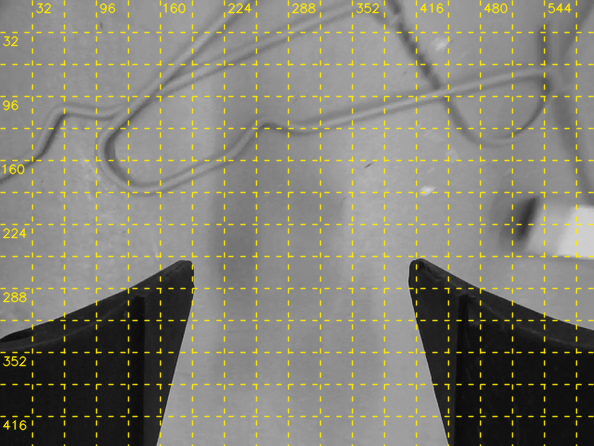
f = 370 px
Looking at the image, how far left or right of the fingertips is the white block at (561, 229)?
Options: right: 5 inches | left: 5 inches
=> right: 5 inches
